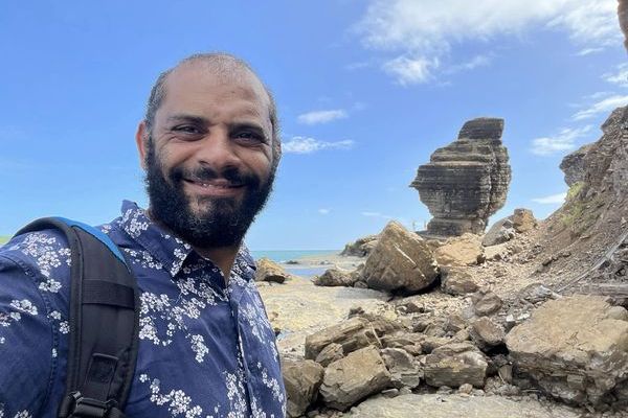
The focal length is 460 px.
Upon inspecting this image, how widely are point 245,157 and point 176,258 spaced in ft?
1.58

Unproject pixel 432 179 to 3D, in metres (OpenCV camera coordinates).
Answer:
(8.42, -2.11, 32.88)

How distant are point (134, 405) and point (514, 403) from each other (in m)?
4.23

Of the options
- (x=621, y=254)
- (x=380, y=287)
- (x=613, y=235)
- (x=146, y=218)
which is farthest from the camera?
(x=380, y=287)

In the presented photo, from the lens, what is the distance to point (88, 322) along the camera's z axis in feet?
4.09

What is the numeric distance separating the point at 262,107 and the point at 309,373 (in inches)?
140

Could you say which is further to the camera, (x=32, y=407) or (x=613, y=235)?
(x=613, y=235)

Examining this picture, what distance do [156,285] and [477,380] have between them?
166 inches

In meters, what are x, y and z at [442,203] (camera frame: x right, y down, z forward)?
(9.02, -0.40, 32.62)

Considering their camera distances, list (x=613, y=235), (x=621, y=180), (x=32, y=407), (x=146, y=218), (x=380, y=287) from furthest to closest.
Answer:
(x=380, y=287) → (x=621, y=180) → (x=613, y=235) → (x=146, y=218) → (x=32, y=407)

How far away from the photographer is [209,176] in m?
1.81

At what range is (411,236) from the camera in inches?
466

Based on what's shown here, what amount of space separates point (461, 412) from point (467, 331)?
61.0 inches

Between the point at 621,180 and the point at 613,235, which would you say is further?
the point at 621,180

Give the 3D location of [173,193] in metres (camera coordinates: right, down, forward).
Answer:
(-0.55, -0.06, 1.81)

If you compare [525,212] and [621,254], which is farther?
[525,212]

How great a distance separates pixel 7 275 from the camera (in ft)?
4.23

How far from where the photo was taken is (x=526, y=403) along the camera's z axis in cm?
454

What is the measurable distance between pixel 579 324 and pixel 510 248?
9214mm

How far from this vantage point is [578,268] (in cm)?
801

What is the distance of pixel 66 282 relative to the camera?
51.9 inches

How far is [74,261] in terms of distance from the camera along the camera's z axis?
4.39ft

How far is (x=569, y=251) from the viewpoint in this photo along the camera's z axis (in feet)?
32.6
